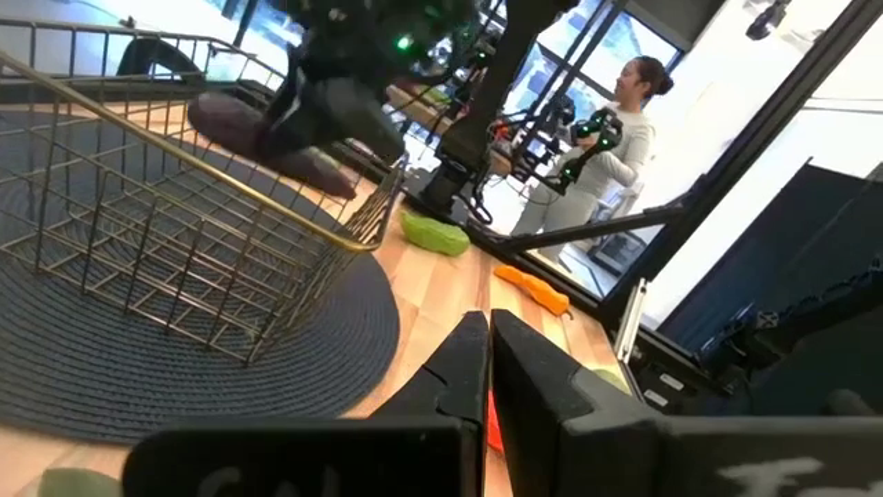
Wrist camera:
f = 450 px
Operator: If this photo were placed immediately to the right of another photo, would the eggplant seen at (226, 120) be closer to the join than to this photo's outer edge?
Robot: Yes.
Operator: Would the centre of the photo get closer to the basket seen at (181, 235) if the basket seen at (181, 235) were nudged slightly leftward?
Robot: No.
